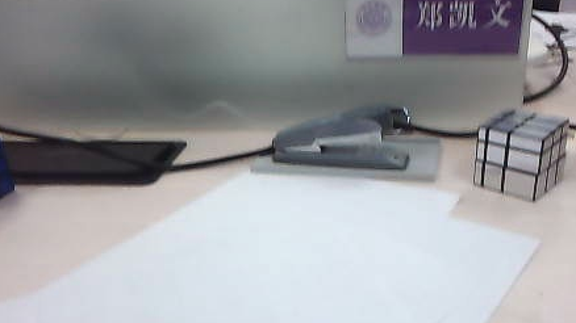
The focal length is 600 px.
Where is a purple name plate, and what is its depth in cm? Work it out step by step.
Position in the image: (438, 15)
Endpoints: (344, 14), (529, 12)
Size in the image = sqrt((529 - 344)**2 + (14 - 12)**2) = 185 px
True size ~ 18.3 cm
Distance = focal length * true size / size in the image = 600 * 18.3 / 185 = 59.4 cm
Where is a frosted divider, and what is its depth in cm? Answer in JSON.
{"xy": [154, 47], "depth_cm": 67.4}
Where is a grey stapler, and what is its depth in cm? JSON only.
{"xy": [345, 141], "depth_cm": 57.3}
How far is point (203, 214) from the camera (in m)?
0.510
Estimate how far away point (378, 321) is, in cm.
37.1
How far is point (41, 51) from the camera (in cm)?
68.9
